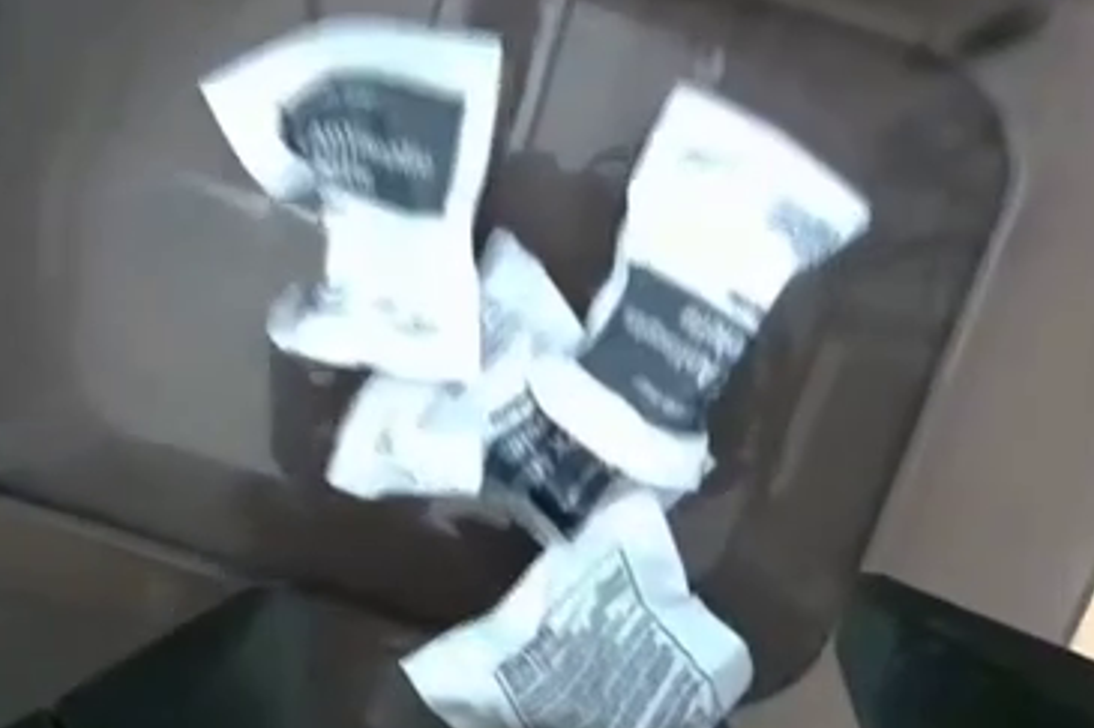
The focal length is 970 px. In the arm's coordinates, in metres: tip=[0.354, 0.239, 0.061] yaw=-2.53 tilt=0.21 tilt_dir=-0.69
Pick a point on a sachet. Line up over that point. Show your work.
Sachet: at (573, 639)
Going straight down, the gripper lands at: (550, 515)
Error right in the picture ~ 0.004 m
Error up in the picture ~ -0.016 m
Picture right, in the arm's axes = (cos(yaw), sin(yaw)) = (cos(-2.53), sin(-2.53)) = (-0.819, -0.574)
Picture up, in the arm's axes = (-sin(yaw), cos(yaw)) = (0.574, -0.819)
Move = error right * picture right + error up * picture up = 0.004 * (-0.819, -0.574) + (-0.016) * (0.574, -0.819) = (-0.012, 0.011) m
Goal = tip + move = (0.354, 0.239) + (-0.012, 0.011) = (0.342, 0.250) m
Length of the move = sqrt((-0.012)**2 + 0.011**2) = 0.016 m
Lined up already (within 0.02 m)? 0.016 < 0.02, so yes
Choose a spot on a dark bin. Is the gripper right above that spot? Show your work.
Dark bin: at (912, 223)
Going straight down, the gripper lands at: (550, 515)
Error right in the picture ~ 0.059 m
Error up in the picture ~ 0.047 m
Picture right, in the arm's axes = (cos(yaw), sin(yaw)) = (cos(-2.53), sin(-2.53)) = (-0.819, -0.574)
Picture up, in the arm's axes = (-sin(yaw), cos(yaw)) = (0.574, -0.819)
Move = error right * picture right + error up * picture up = 0.059 * (-0.819, -0.574) + 0.047 * (0.574, -0.819) = (-0.021, -0.072) m
Goal = tip + move = (0.354, 0.239) + (-0.021, -0.072) = (0.333, 0.167) m
Length of the move = sqrt((-0.021)**2 + (-0.072)**2) = 0.075 m
Lined up (within 0.02 m)? 0.075 >= 0.02, so no
